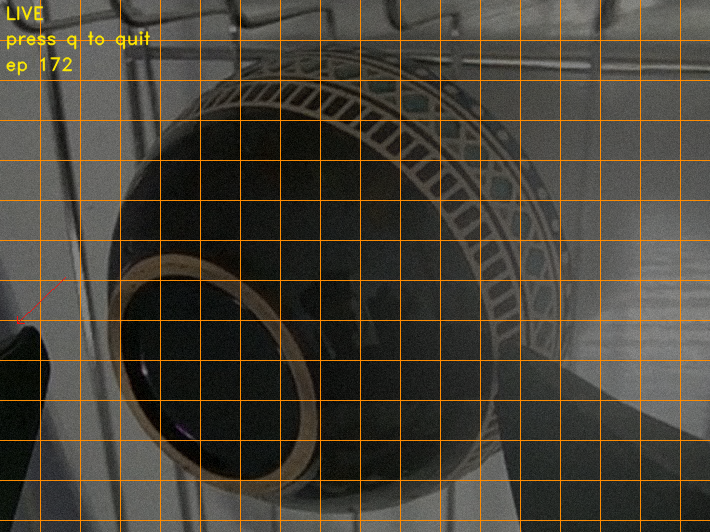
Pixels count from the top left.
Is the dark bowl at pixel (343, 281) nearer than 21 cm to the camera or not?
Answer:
Yep
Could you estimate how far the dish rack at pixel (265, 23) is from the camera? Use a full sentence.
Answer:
The camera is separated from the dish rack at pixel (265, 23) by 22.7 cm.
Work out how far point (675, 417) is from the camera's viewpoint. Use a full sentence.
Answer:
The depth of point (675, 417) is 20.7 cm.
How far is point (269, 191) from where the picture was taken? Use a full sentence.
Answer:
The distance from the camera to point (269, 191) is 14.8 cm.
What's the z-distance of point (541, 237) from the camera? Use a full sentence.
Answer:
The z-distance from the camera to point (541, 237) is 16.4 cm.
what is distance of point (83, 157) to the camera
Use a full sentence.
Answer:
Looking through the camera, point (83, 157) is about 28.7 cm away.
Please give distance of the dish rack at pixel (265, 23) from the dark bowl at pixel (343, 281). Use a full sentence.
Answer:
The distance separating the dish rack at pixel (265, 23) and the dark bowl at pixel (343, 281) is roughly 11.3 cm.
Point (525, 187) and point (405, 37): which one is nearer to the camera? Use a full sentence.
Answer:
Comparing point (525, 187) and point (405, 37), the smaller distance from the camera belongs to point (525, 187).
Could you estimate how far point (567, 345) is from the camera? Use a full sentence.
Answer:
Point (567, 345) appears at a camera distance of 18.3 cm.
